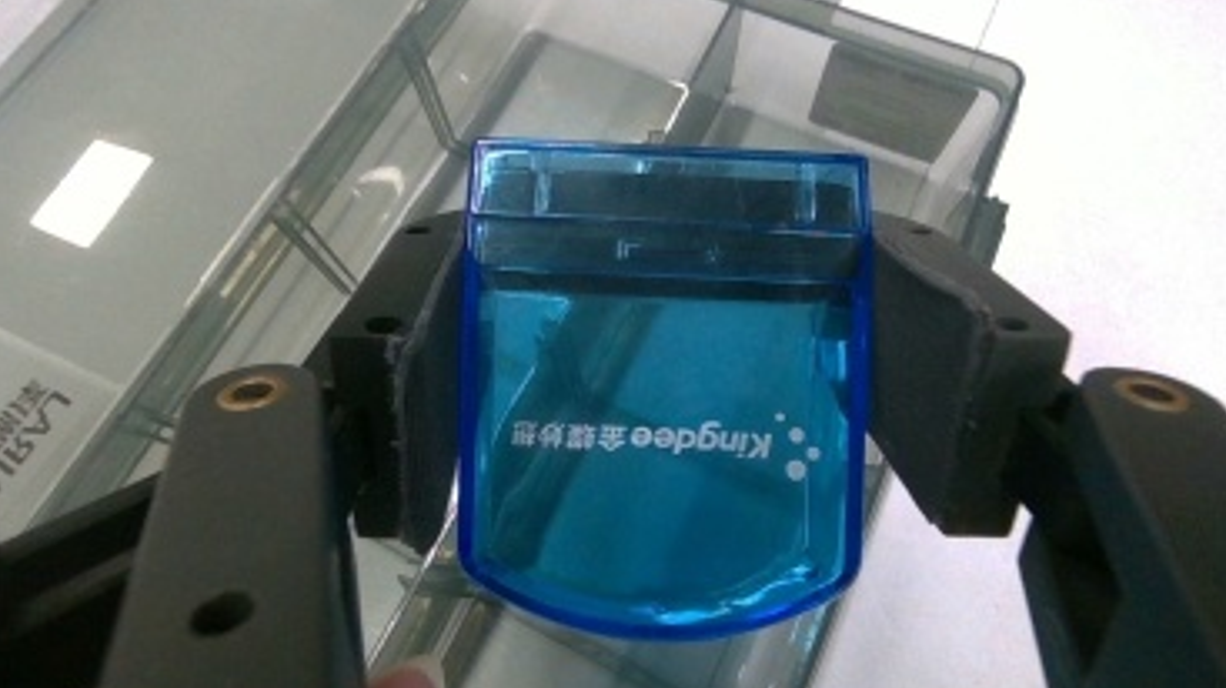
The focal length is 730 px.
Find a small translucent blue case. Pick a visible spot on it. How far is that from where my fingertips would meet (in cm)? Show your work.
Where the fingertips would meet: at (643, 299), depth ≈ 10.8 cm
Small translucent blue case: at (666, 265), depth ≈ 9.6 cm
Forward = object depth − fingertip depth = 9.6 − 10.8 = -1.2 cm
Right of the fingertips ≈ 0.3 cm
Down from the fingertips ≈ -0.4 cm
Total distance = √(forward² + right² + down²) = √((-1.2)² + 0.3² + (-0.4)²) = 1.3 cm
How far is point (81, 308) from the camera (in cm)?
18.5
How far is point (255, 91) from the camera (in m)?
0.211
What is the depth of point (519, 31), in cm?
21.4
